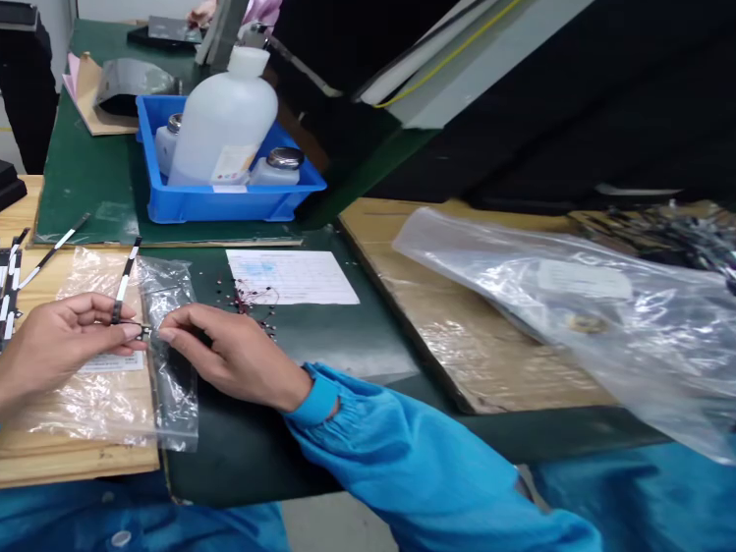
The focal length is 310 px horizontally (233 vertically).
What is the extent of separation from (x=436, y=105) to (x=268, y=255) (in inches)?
9.55

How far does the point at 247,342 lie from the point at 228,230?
222 mm

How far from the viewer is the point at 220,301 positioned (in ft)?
1.124

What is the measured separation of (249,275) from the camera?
1.295ft

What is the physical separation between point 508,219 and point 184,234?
1.747ft

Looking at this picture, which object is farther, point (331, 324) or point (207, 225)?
point (331, 324)

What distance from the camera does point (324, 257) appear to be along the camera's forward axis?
486 mm

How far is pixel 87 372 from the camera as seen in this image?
222 millimetres

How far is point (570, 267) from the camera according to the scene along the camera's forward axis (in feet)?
1.750

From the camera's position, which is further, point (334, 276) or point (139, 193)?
point (334, 276)

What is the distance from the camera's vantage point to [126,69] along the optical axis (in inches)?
19.35

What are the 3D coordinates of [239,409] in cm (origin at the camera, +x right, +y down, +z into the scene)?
(-10.3, 17.4, 31.3)

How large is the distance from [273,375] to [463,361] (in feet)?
0.845

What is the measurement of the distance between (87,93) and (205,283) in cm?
53.8

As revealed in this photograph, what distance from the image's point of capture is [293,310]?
1.312 feet

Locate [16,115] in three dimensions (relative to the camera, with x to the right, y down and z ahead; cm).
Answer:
(-85.1, -61.8, 50.8)

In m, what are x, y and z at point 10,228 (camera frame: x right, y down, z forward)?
(-0.382, -0.072, 0.231)

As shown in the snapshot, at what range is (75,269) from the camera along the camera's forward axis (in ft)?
0.835

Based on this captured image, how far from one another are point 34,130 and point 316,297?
98.5cm

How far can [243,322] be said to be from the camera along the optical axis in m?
0.252
